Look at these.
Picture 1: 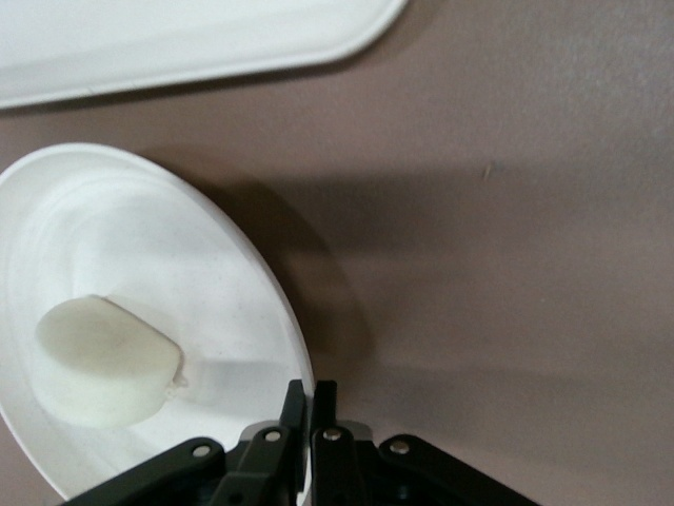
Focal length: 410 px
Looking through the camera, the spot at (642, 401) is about 13.0cm away.
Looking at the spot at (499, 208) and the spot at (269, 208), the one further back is the spot at (269, 208).
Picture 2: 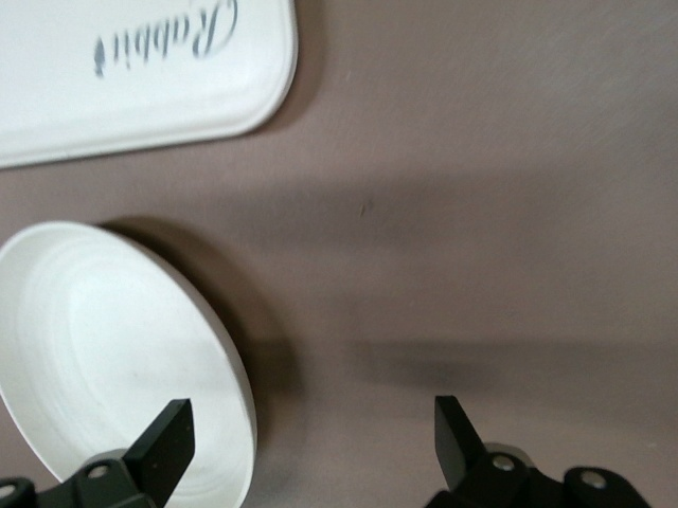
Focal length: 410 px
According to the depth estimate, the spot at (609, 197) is 13.9cm from the camera.
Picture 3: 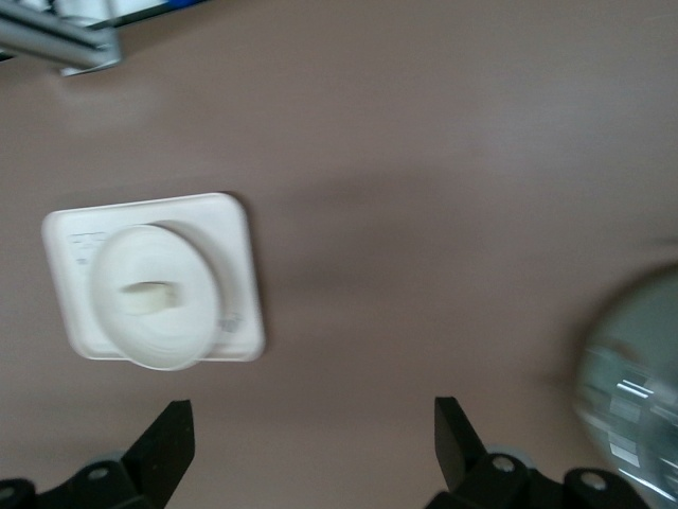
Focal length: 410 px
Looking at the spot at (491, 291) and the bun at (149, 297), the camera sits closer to the spot at (491, 291).
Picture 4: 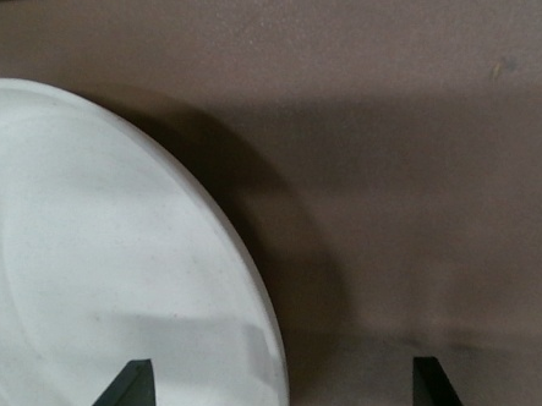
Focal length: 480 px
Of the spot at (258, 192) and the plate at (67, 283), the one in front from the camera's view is the spot at (258, 192).
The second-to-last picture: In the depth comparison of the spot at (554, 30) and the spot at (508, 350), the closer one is the spot at (554, 30).
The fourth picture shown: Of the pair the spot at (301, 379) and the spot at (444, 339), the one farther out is the spot at (301, 379).
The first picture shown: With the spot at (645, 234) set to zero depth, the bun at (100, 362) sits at 5.8cm.
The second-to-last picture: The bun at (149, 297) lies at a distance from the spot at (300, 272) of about 21.7cm.
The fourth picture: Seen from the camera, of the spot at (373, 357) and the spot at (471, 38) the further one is the spot at (373, 357).
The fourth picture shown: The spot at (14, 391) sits 24.7cm from the camera.
